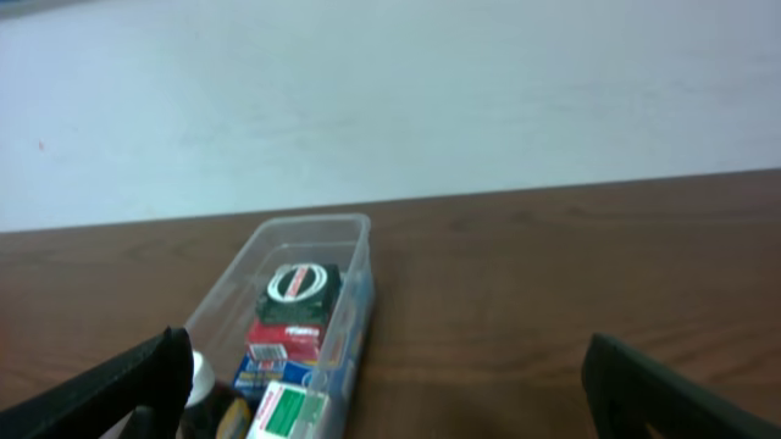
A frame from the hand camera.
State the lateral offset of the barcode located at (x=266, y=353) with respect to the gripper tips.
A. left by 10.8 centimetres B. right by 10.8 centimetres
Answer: A.
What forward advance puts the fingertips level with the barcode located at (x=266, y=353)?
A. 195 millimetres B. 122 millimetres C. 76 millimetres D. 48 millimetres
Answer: A.
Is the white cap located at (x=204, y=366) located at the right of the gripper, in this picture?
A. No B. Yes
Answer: A.
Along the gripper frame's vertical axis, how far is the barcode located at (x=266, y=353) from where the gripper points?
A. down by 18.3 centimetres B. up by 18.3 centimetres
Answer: A.
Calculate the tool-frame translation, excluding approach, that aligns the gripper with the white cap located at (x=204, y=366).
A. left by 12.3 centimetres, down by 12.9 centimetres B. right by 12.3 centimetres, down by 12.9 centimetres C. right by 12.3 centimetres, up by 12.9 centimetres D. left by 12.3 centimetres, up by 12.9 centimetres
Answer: A.
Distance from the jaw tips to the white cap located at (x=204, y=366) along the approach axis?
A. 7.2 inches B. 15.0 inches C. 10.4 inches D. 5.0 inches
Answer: D.
